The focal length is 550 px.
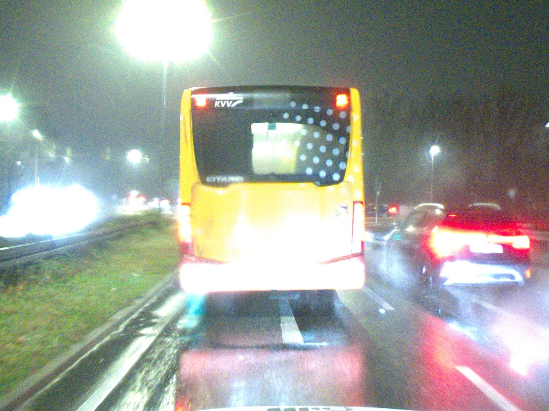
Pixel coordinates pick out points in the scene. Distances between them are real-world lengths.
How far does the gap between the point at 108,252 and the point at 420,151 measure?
292 inches

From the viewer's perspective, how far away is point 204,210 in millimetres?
7108

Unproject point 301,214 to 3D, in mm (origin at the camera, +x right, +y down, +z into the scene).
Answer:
(354, 111, 7160)

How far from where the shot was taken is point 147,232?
19.9 metres

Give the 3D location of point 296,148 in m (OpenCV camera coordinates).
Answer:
(0.29, -0.70, 7.14)

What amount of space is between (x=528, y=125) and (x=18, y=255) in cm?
723

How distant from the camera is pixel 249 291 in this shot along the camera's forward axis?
23.2 ft

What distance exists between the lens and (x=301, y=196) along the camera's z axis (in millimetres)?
7115

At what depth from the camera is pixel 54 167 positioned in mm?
62265

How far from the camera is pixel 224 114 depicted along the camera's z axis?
23.3 ft

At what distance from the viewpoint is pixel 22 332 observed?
5.99 metres

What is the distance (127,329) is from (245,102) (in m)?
3.09

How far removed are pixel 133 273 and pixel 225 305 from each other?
3807 mm

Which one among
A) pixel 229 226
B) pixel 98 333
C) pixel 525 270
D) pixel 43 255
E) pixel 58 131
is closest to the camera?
pixel 98 333

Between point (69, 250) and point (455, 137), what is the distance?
7.96 m

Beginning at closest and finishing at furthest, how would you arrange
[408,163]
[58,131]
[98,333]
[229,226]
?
[98,333] < [229,226] < [408,163] < [58,131]

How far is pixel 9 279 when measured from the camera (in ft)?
28.3

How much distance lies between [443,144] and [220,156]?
5.62 metres

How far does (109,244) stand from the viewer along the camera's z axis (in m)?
14.7

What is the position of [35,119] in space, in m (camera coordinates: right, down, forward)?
(-25.36, -8.74, 59.19)

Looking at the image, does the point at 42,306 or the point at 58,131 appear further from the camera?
the point at 58,131

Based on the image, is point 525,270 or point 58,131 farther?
point 58,131

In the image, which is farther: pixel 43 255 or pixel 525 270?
pixel 43 255
